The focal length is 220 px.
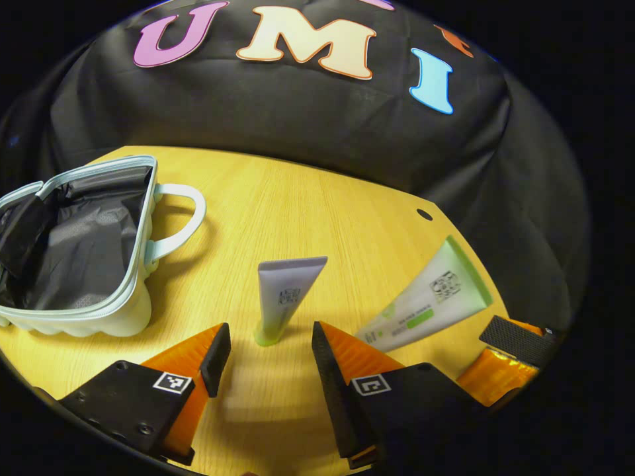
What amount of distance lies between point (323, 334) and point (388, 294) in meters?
0.162

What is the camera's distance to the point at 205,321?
16.0 centimetres

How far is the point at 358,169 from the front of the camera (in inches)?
21.32

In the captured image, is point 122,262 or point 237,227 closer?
point 122,262

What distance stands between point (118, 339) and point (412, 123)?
719 mm

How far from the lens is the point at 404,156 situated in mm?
515

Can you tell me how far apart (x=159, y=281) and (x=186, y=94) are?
1.745 ft

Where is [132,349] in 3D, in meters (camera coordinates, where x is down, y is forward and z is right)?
(0.114, 0.105, -0.155)

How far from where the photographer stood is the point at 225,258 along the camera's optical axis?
22.6 centimetres

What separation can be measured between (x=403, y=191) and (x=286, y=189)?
1.255ft

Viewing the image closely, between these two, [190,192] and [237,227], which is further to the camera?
[237,227]

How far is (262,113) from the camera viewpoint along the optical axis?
0.417 metres

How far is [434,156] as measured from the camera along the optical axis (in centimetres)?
50.8

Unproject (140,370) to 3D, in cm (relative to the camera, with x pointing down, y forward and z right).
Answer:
(6.8, 4.9, -7.3)

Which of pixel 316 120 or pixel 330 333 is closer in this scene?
pixel 330 333

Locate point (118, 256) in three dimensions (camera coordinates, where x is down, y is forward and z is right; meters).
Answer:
(0.023, 0.154, -0.214)

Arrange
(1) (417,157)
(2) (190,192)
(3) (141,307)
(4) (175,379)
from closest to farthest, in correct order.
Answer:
(4) (175,379)
(3) (141,307)
(2) (190,192)
(1) (417,157)

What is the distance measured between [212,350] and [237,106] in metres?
0.552

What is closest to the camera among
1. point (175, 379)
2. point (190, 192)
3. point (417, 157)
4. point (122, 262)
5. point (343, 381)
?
point (175, 379)

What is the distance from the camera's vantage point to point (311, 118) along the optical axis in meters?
0.438

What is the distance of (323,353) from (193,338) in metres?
0.081

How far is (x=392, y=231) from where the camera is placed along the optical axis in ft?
1.297

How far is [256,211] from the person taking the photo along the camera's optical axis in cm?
31.7
